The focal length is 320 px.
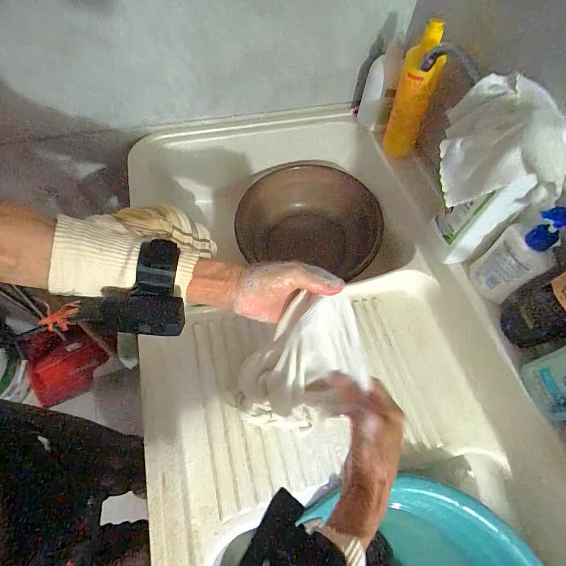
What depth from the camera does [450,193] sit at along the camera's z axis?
464mm

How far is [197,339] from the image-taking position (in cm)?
48.4

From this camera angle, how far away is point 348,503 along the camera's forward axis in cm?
28.3

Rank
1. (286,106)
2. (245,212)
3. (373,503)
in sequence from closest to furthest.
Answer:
(373,503), (286,106), (245,212)

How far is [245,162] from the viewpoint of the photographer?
0.748 m

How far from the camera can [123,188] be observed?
0.745 m

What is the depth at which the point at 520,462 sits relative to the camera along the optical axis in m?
0.478

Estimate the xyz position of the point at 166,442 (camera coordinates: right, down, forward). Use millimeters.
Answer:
(-143, 196, 400)

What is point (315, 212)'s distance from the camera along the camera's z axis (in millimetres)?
780

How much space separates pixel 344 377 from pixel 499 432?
0.338 meters

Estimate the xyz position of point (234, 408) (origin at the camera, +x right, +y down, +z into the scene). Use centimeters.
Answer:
(-6.6, 16.9, 44.0)

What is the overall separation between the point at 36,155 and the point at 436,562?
39.03 inches

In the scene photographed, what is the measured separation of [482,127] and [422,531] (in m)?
0.580

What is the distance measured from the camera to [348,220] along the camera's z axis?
0.759 metres

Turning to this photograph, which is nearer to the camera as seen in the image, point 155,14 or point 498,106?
point 498,106

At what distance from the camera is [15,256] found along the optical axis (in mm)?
274

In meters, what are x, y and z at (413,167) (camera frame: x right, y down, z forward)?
(0.269, -0.238, 0.672)

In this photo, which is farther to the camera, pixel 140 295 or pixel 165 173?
pixel 165 173

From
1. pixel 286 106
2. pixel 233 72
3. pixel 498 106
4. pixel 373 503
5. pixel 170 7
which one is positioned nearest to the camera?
pixel 373 503

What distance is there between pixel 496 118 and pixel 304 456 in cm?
51.4

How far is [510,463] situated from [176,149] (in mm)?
823

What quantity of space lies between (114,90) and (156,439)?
24.59 inches
